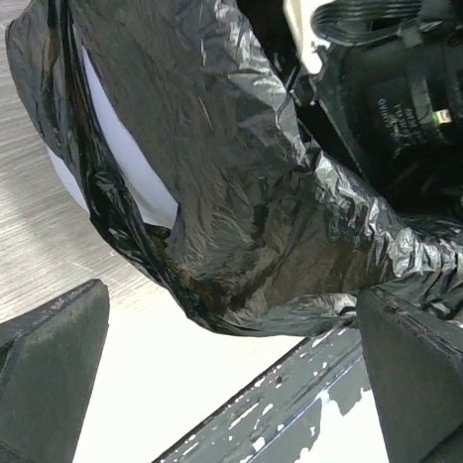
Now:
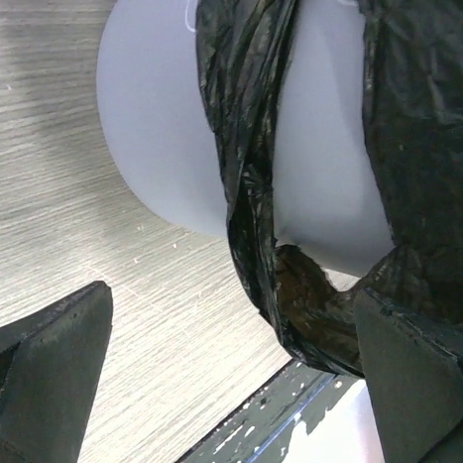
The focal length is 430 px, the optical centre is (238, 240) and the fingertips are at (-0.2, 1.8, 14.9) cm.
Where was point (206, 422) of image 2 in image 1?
[214, 398]
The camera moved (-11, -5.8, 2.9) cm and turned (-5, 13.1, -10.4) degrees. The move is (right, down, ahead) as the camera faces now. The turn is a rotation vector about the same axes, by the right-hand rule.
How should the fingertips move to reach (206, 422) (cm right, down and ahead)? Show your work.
Same point in image 1: (214, 398)
Lens distortion: small
With the camera's turn undone = (214, 398) rotated by (5, -13.1, 10.4) degrees = (89, 347)
Disparity in x = 89 - 206 = -117 px
Pixels from centre = 89 - 238 = -149 px
Depth = (focal length * move right - pixels from centre * move ahead) / disparity = (430 * (-11) - (-149) * 2.9) / (-117) = (-4730 - (-432.1)) / (-117) = -4297.9 / (-117) = 36.7 cm
Right of the camera = (x - centre x) * depth / focal length = (206 - 238) * 36.7 / 430 = -2.7 cm
Down from the camera = (y - centre y) * depth / focal length = (422 - 240) * 36.7 / 430 = 15.5 cm
From the fingertips = (right, down, depth) - fingertips = (-2.7, 15.5, 36.7) - (-0.2, 1.8, 14.9) = (-2.5, 13.7, 21.8) cm
Between the fingers? no
